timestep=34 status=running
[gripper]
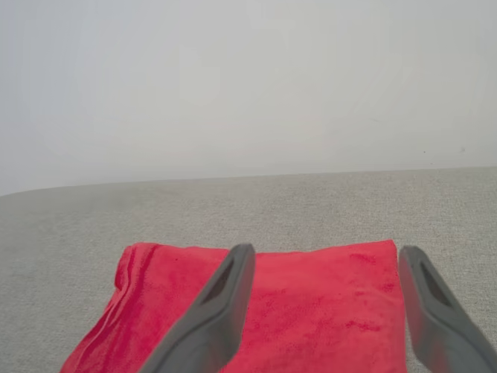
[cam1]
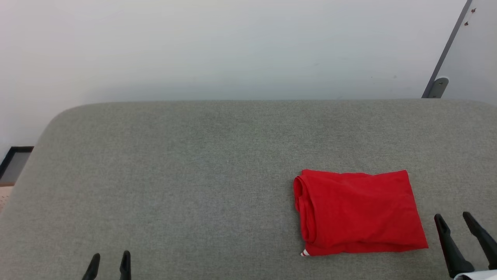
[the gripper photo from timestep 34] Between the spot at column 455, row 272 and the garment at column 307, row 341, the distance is 5.7in.
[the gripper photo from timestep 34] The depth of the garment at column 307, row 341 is 8.2in.
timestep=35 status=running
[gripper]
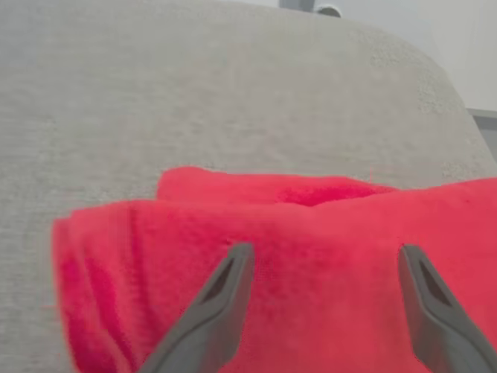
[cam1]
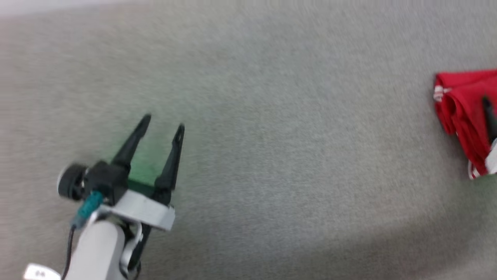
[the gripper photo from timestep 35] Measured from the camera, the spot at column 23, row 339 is 5.6in away.
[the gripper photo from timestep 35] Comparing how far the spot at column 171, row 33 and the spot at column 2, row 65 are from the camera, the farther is the spot at column 171, row 33.
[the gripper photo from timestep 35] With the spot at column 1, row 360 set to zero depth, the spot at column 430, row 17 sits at 14.5in.
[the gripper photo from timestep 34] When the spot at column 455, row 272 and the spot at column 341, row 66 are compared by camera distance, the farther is the spot at column 341, row 66.
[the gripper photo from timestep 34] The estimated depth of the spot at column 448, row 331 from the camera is 2.7in.
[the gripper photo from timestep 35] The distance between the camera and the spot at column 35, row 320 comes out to 5.8in.
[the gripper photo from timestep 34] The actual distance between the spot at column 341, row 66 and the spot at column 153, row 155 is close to 15.8in.
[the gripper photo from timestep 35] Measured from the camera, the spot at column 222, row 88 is 9.7in away.
